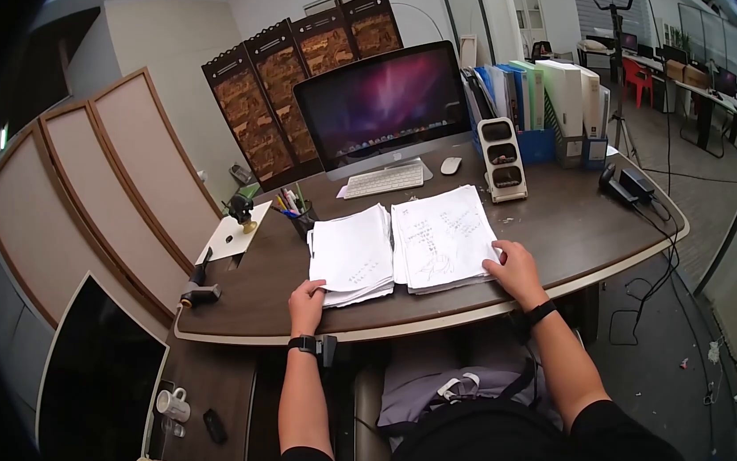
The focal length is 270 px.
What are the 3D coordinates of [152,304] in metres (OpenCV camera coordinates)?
(-1.042, 0.344, 0.962)

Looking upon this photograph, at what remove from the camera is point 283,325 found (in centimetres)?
61.9

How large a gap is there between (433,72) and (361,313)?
29.42 inches

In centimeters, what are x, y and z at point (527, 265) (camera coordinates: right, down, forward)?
(29.7, 6.7, 44.8)

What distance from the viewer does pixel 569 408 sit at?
0.27 m

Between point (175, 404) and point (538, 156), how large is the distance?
4.584 ft

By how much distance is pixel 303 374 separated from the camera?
17.43 inches

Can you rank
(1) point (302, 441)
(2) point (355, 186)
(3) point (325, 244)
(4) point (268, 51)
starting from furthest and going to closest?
(4) point (268, 51) > (2) point (355, 186) > (3) point (325, 244) > (1) point (302, 441)

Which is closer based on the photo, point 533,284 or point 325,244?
point 533,284

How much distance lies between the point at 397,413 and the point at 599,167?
3.086 feet

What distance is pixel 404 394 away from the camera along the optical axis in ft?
1.82

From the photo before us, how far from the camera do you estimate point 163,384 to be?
0.64m

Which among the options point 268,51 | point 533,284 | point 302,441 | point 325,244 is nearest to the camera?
point 302,441

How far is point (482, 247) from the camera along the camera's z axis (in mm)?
574

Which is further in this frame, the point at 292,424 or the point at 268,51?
the point at 268,51

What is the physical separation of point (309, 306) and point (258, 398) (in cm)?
35.1

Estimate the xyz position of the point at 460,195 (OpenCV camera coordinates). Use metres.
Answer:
(0.258, -0.098, 0.733)

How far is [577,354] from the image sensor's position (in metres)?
0.30

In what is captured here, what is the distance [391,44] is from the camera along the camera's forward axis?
1859 mm

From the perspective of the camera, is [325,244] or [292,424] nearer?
[292,424]

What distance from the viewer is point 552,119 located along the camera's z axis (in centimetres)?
69.1

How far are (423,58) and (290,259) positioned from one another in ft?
2.50

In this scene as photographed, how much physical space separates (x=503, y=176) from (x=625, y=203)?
39.7 cm
